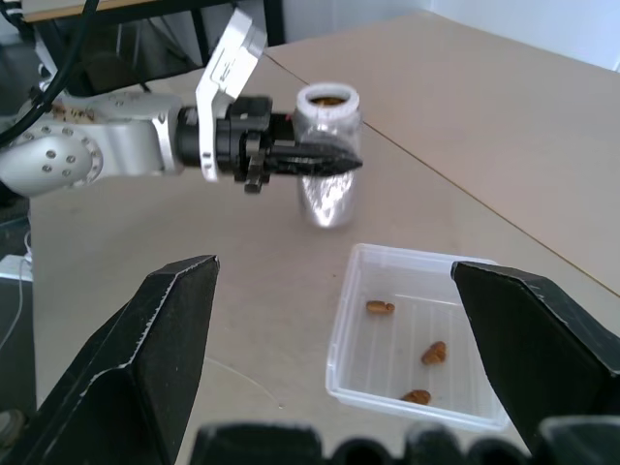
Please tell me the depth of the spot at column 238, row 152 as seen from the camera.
The picture puts the spot at column 238, row 152 at a depth of 27.1 cm.

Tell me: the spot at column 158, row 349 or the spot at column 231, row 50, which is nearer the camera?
Depth-wise, of the spot at column 158, row 349 and the spot at column 231, row 50, the nearer is the spot at column 158, row 349.

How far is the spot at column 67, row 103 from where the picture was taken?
Relative to the camera, the spot at column 67, row 103 sits at a depth of 26.2 cm.

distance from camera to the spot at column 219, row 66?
In this image, the depth of the spot at column 219, row 66 is roughly 24.5 cm.

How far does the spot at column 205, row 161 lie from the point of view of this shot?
The scene depth at the spot at column 205, row 161 is 27.6 cm.

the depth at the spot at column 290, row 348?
The spot at column 290, row 348 sits 27.1 cm from the camera.

